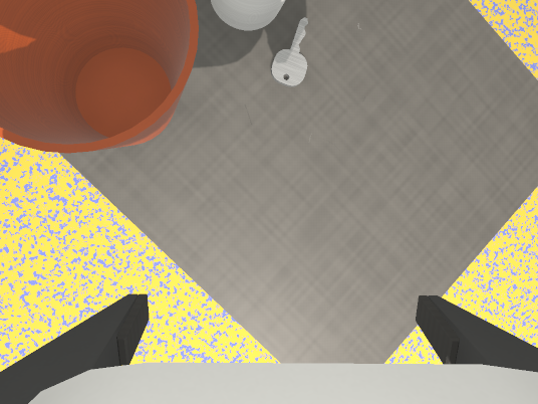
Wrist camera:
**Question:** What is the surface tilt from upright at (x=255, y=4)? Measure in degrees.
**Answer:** ~1 degree

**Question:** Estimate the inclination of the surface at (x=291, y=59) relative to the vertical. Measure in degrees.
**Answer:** ~90 degrees

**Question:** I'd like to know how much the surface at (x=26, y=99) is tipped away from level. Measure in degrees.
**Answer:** ~83 degrees

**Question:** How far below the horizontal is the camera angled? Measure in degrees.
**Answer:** ~79 degrees

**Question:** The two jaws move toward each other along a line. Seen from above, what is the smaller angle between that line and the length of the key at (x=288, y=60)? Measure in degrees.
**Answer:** ~72 degrees

